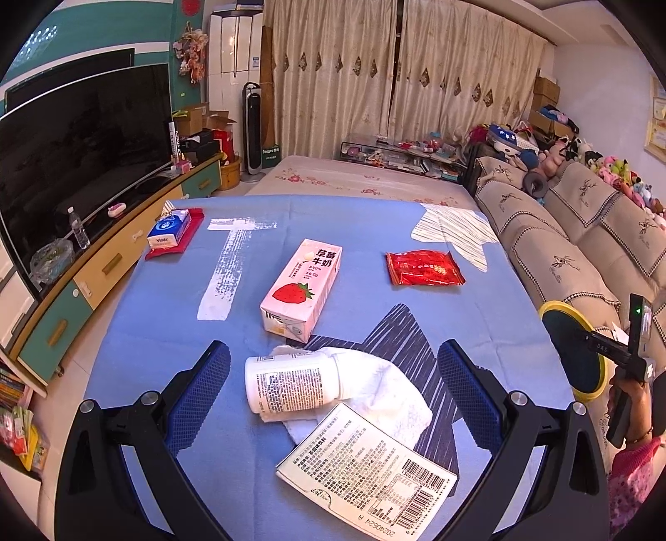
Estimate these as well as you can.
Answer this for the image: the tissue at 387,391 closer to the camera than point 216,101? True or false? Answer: True.
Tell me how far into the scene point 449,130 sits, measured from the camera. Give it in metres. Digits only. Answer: 2.274
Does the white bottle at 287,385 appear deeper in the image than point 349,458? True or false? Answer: True.
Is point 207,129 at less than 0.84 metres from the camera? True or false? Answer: False.
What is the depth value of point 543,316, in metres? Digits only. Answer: 0.383
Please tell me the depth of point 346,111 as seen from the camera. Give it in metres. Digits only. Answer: 2.326
